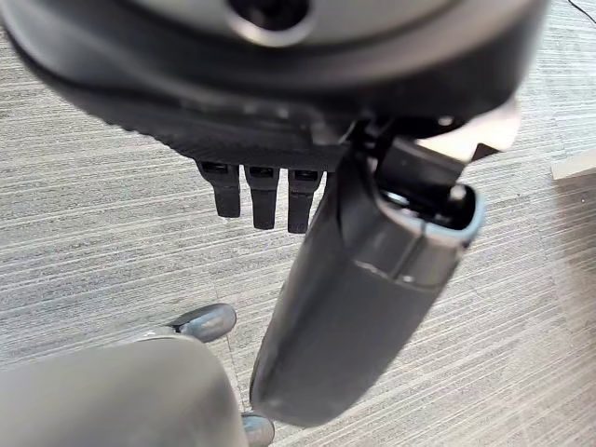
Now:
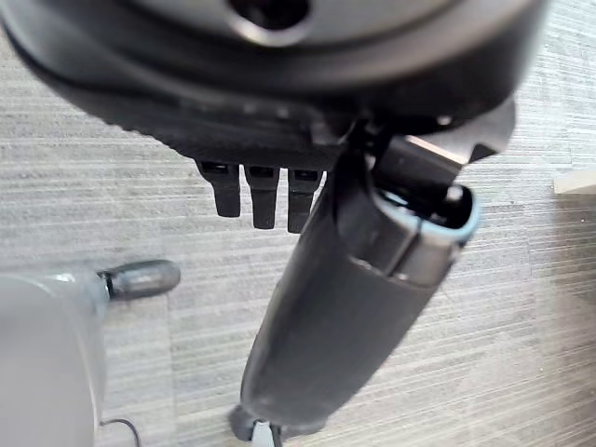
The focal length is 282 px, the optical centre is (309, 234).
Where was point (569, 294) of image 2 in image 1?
[583, 271]
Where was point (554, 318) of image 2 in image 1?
[574, 295]
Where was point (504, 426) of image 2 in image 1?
[548, 404]
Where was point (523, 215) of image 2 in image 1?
[530, 205]
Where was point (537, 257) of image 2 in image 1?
[549, 242]
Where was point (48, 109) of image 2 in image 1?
[89, 179]
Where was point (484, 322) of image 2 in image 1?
[514, 311]
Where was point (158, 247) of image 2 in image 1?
[211, 292]
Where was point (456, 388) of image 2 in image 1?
[500, 377]
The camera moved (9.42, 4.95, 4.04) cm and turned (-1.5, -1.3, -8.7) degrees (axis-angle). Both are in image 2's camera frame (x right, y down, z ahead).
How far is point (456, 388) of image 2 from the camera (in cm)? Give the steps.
Match in image 1: (500, 377)
Lens distortion: small
With the camera's turn undone = (500, 377) rotated by (1.5, 1.3, 8.7) degrees = (483, 397)
Disparity in x = 483 − 456 = 27 px
Pixels from centre = 483 − 309 = 174 px
Depth = (focal length × move right − pixels from centre × move ahead) / disparity = (282 × 9.42 − 174 × 4.04) / 27 = (2656.44 − 702.96) / 27 = 1953.48 / 27 = 72.4 cm
